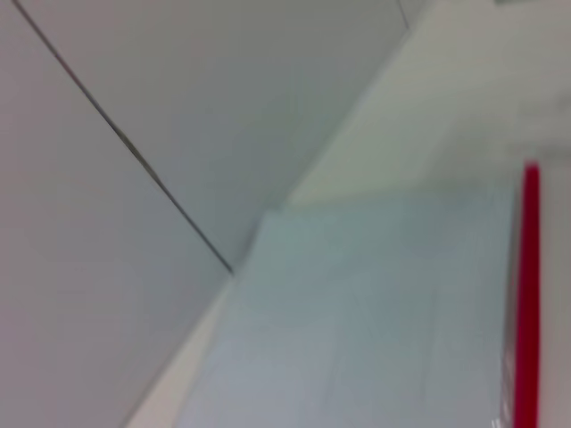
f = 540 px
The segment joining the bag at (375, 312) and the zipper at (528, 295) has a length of 0.10m.
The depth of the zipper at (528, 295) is 0.34m.
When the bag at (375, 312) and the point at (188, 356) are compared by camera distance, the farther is the point at (188, 356).
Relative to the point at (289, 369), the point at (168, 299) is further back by 0.06m.
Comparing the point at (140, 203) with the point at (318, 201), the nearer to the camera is the point at (140, 203).
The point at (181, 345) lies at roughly 0.44m from the camera.
